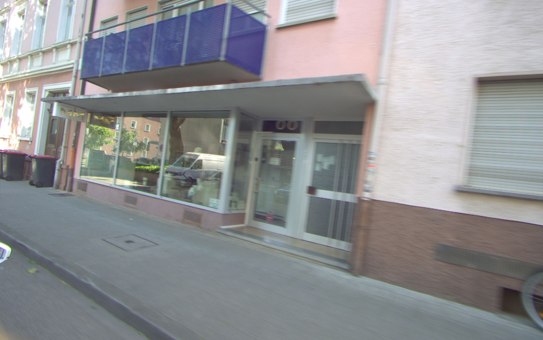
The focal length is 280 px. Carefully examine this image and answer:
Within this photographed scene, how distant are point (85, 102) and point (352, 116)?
7.00m

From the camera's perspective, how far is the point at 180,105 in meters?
6.37

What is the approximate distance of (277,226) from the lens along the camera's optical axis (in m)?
7.86

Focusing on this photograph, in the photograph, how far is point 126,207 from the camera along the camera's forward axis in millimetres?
7575

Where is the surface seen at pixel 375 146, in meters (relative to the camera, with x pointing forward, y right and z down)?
(4.24, 1.57, -0.46)

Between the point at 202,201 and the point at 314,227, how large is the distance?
109 inches

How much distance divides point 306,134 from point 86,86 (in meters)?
7.81

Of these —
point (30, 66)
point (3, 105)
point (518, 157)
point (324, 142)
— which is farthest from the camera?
point (3, 105)

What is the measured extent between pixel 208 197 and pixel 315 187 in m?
2.72

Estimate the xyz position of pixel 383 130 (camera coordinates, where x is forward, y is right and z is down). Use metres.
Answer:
(4.28, 1.70, -0.70)

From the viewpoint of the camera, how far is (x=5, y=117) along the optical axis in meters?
13.3

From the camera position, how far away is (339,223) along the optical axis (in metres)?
5.39

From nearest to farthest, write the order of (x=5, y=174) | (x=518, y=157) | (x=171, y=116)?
1. (x=518, y=157)
2. (x=171, y=116)
3. (x=5, y=174)

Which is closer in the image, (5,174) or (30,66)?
(5,174)

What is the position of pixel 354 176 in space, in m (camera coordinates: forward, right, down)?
(5.17, 1.51, -0.02)

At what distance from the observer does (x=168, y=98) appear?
5840 millimetres

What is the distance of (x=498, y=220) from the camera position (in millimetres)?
3473

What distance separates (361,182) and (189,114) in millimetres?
4841

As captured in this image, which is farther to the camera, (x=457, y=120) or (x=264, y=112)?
(x=264, y=112)

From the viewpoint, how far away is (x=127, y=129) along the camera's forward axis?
318 inches

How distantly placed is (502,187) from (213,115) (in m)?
5.81

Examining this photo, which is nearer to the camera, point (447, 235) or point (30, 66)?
point (447, 235)

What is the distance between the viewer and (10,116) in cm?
1346
